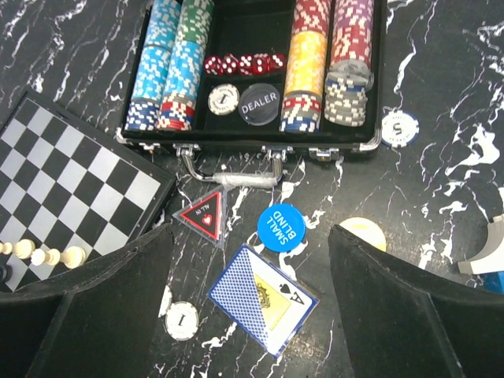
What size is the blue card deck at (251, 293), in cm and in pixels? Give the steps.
Physical span ≈ 9.0 cm
Opposite edges: (223, 272), (299, 329)
Span in pixels = √((299 − 223)² + (329 − 272)²) = 95 px
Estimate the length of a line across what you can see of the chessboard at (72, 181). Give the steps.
Physical span ≈ 16.4 cm
Opposite edges: (34, 243), (102, 133)
Span in pixels = √((102 − 34)² + (243 − 133)²) = 129 px
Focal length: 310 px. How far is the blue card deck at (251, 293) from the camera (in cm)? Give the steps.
Depth = focal length × physical span ÷ span in pixels = 310 × 9.0 ÷ 95 = 29.4 cm
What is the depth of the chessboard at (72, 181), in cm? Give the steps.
Depth = focal length × physical span ÷ span in pixels = 310 × 16.4 ÷ 129 = 39.4 cm
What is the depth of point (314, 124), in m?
0.297
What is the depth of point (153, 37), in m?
0.372
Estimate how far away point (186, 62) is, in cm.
35.2
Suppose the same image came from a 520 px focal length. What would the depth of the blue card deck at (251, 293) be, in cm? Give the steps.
Depth = focal length × physical span ÷ span in pixels = 520 × 9.0 ÷ 95 = 49.3 cm
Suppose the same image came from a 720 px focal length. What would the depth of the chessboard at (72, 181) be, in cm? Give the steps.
Depth = focal length × physical span ÷ span in pixels = 720 × 16.4 ÷ 129 = 91.5 cm
